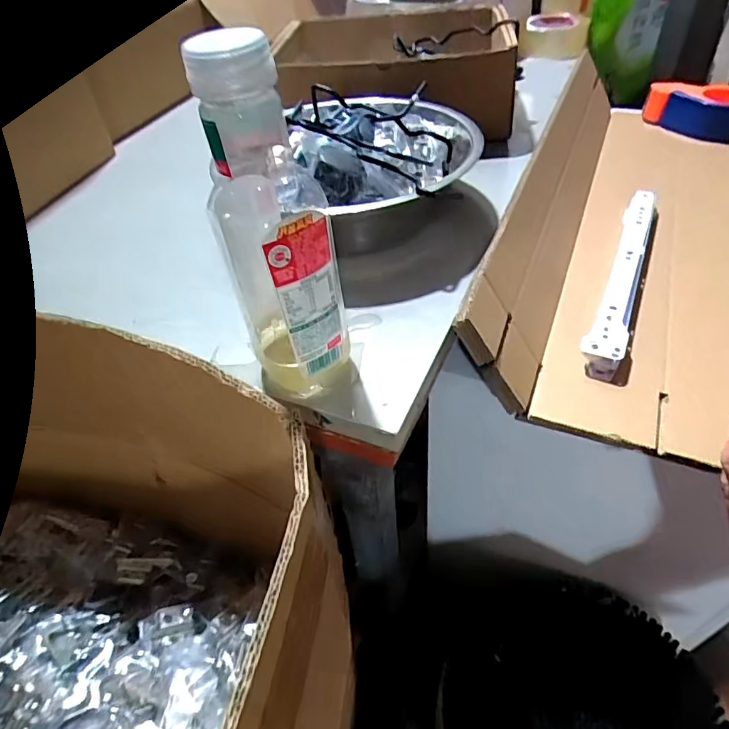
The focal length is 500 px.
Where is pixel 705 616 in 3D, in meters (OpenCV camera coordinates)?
(0.402, 0.297, 0.589)

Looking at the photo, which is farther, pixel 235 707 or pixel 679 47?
pixel 679 47

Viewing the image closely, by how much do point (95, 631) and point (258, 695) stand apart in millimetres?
366

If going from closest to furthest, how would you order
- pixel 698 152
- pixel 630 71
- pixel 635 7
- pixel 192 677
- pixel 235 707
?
1. pixel 235 707
2. pixel 192 677
3. pixel 698 152
4. pixel 635 7
5. pixel 630 71

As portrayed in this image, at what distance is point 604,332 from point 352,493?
259 millimetres

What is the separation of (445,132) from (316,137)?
0.133 m

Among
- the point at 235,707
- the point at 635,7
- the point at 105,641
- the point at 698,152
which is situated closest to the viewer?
the point at 235,707

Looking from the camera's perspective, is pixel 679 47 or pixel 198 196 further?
pixel 679 47

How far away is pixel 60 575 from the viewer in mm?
494

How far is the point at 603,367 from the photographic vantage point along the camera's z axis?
42.9cm

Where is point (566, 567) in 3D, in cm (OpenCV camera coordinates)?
(25.8, 25.9, 63.8)

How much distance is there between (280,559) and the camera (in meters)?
0.215

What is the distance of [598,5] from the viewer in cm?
77.5

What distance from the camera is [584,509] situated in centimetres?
52.9

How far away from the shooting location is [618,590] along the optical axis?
2.047 feet

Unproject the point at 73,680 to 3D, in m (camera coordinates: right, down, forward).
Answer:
(-0.249, 0.271, 0.429)

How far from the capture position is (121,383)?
0.449 m

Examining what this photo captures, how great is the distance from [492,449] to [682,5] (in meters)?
0.899

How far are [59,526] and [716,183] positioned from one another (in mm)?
889

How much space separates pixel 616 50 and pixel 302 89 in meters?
0.607

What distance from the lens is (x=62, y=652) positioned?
1.472ft

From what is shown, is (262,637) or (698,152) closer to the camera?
(262,637)

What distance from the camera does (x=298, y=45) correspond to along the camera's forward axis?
0.641 metres
